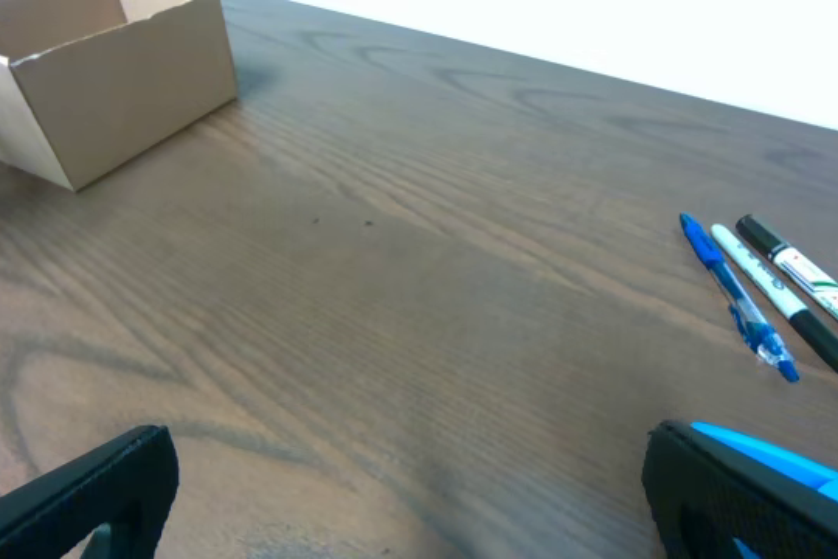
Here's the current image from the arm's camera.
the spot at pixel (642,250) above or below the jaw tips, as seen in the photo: above
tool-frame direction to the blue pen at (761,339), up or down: down
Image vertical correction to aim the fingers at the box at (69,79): up
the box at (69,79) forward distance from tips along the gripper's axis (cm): 29.6
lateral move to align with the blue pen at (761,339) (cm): right: 20.4
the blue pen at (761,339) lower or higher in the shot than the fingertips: higher
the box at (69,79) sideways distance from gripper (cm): left: 23.3
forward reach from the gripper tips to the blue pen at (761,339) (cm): 17.5
